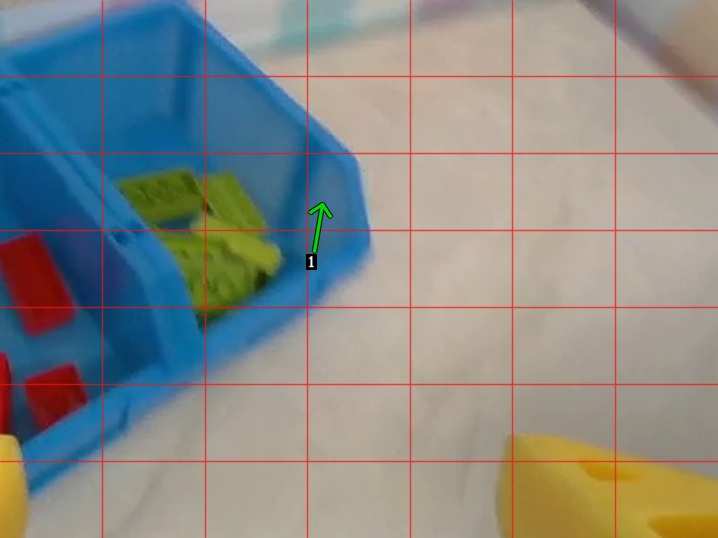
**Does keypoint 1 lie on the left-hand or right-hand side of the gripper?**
right

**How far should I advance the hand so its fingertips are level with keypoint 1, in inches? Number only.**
15.1

